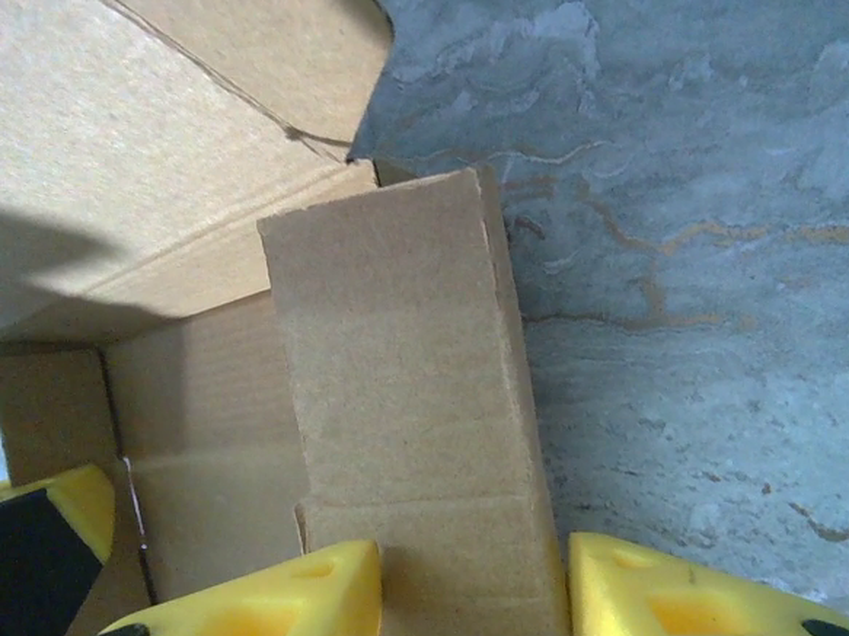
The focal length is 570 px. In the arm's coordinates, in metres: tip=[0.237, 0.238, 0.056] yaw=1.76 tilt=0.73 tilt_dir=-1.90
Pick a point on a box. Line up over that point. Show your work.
Box: at (264, 428)
Going straight down, the gripper lands at: (474, 565)
Error right in the picture: about -0.112 m
Error up in the picture: about 0.002 m
Picture right, in the arm's axes = (cos(yaw), sin(yaw)) = (cos(1.76), sin(1.76)) = (-0.188, 0.982)
Picture up, in the arm's axes = (-sin(yaw), cos(yaw)) = (-0.982, -0.188)
Move = error right * picture right + error up * picture up = -0.112 * (-0.188, 0.982) + 0.002 * (-0.982, -0.188) = (0.019, -0.110) m
New position = tip + move = (0.237, 0.238) + (0.019, -0.110) = (0.256, 0.128) m
Distance to move = sqrt(0.019^2 + (-0.110)^2) = 0.112 m
Lined up before the move (within 0.02 m)? 0.112 >= 0.02, so no
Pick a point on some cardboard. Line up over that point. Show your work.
Cardboard: at (393, 287)
Going straight down, the gripper lands at: (474, 565)
Error right in the picture: about -0.013 m
Error up in the picture: about 0.046 m
Picture right, in the arm's axes = (cos(yaw), sin(yaw)) = (cos(1.76), sin(1.76)) = (-0.188, 0.982)
Picture up, in the arm's axes = (-sin(yaw), cos(yaw)) = (-0.982, -0.188)
Move = error right * picture right + error up * picture up = -0.013 * (-0.188, 0.982) + 0.046 * (-0.982, -0.188) = (-0.043, -0.021) m
New position = tip + move = (0.237, 0.238) + (-0.043, -0.021) = (0.194, 0.217) m
Distance to move = sqrt((-0.043)^2 + (-0.021)^2) = 0.048 m
Lined up before the move (within 0.02 m)? 0.048 >= 0.02, so no
